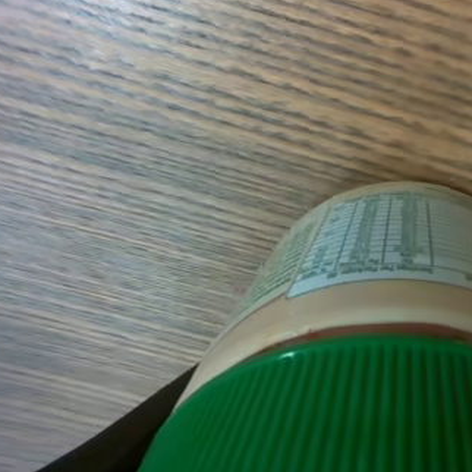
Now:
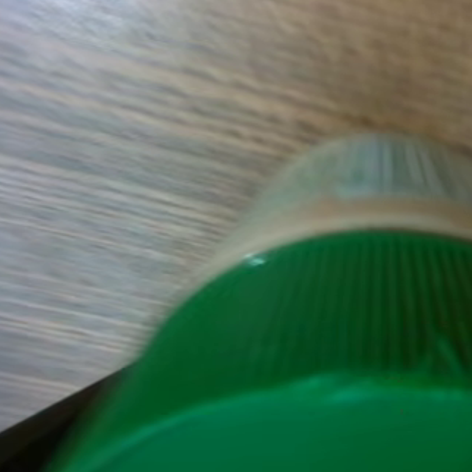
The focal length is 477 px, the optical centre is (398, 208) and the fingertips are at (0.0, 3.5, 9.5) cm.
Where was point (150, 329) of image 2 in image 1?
[185, 335]
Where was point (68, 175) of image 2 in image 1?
[112, 175]
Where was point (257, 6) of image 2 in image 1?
[312, 5]
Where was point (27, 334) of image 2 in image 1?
[65, 334]
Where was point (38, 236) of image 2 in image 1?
[80, 236]
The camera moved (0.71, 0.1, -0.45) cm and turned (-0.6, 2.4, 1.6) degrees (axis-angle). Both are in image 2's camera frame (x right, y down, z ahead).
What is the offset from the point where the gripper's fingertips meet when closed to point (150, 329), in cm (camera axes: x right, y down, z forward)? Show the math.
Same point in image 1: (185, 335)
Lens distortion: small, but the parallax is too slight for a reliable depth
Depth by eye ≈ 12.7 cm
Right of the camera = (x − centre x) × depth ÷ focal length = (150 − 398) × 12.7 ÷ 477 = -6.6 cm
Down from the camera = (y − centre y) × depth ÷ focal length = (329 − 208) × 12.7 ÷ 477 = 3.2 cm
From the fingertips = (right, down, depth) − fingertips = (-6.6, 3.2, 12.7) − (0.0, 3.5, 9.5) = (-6.6, -0.3, 3.2) cm
Between the fingers? no
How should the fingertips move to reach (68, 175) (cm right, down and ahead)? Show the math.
Same point in image 1: (112, 175)
Lens distortion: small, but the parallax is too slight for a reliable depth
Depth by eye ≈ 11.2 cm
Right of the camera = (x − centre x) × depth ÷ focal length = (68 − 398) × 11.2 ÷ 477 = -7.7 cm
Down from the camera = (y − centre y) × depth ÷ focal length = (175 − 208) × 11.2 ÷ 477 = -0.8 cm
From the fingertips = (right, down, depth) − fingertips = (-7.7, -0.8, 11.2) − (0.0, 3.5, 9.5) = (-7.7, -4.3, 1.7) cm
Between the fingers? no
